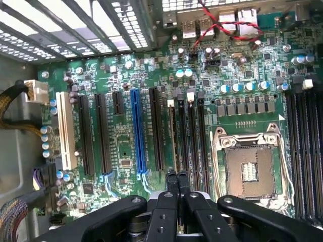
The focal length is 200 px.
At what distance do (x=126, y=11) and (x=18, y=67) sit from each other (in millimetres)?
154

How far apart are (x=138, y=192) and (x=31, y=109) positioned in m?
0.16

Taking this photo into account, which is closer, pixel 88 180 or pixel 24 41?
pixel 24 41

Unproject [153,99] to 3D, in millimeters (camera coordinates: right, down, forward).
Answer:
(-8, -26, 213)

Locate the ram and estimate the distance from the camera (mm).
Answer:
(173, 136), 219 mm

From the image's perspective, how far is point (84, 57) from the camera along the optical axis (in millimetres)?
226

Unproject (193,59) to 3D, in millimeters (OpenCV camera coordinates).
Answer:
(36, -69, 214)

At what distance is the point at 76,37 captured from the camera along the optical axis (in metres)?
0.17

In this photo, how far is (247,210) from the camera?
3.65 inches

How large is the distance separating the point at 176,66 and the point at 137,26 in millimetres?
70

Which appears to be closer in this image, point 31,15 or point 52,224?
point 31,15

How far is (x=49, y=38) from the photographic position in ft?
0.57

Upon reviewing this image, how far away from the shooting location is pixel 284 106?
211 mm

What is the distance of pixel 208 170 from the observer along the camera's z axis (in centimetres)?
21.6

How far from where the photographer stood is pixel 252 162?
213 mm

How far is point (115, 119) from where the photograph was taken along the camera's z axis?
0.23 meters

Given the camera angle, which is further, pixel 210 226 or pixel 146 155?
pixel 146 155

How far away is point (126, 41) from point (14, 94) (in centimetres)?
11.2
